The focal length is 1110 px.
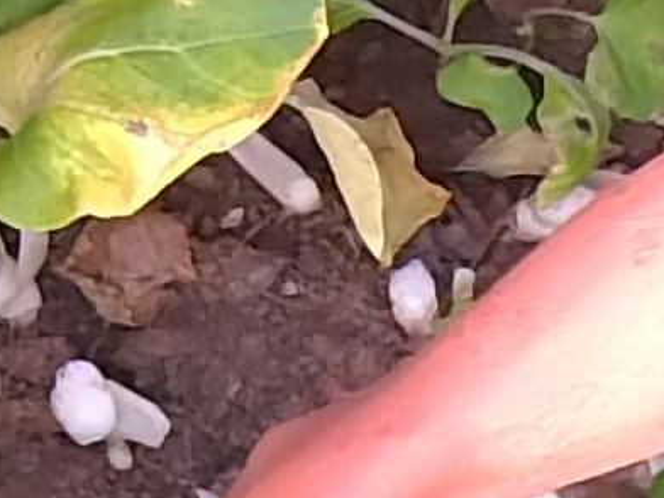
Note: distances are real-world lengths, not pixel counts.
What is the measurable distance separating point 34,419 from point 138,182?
140mm

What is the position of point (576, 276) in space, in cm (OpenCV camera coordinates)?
(5.4, 0.6, 24.7)

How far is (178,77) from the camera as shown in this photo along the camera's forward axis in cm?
30.8

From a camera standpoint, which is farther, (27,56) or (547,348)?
(27,56)

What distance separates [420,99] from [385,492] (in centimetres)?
27.5

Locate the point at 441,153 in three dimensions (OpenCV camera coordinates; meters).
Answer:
(0.046, -0.041, 0.474)

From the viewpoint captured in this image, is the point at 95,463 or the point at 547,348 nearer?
the point at 547,348

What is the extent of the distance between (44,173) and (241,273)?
0.450ft

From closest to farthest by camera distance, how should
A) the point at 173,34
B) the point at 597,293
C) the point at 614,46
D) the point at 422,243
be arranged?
the point at 597,293
the point at 173,34
the point at 614,46
the point at 422,243

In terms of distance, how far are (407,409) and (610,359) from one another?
50 mm

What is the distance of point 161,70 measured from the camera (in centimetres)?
30.8

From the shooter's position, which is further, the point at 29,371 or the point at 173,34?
the point at 29,371

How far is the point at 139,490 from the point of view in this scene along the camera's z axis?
1.346ft

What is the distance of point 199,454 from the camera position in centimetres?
41.9

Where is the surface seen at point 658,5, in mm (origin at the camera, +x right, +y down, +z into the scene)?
(112, -84, 386)

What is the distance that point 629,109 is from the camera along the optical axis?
1.292 feet

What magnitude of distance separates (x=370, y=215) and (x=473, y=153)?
0.259 feet

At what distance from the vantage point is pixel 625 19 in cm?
38.7

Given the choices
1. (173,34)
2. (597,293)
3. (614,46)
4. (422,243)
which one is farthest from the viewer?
(422,243)

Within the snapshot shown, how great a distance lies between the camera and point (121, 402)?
0.397m

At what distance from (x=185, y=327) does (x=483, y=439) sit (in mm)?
197

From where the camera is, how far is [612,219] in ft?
0.810

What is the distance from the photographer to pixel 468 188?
1.523 feet
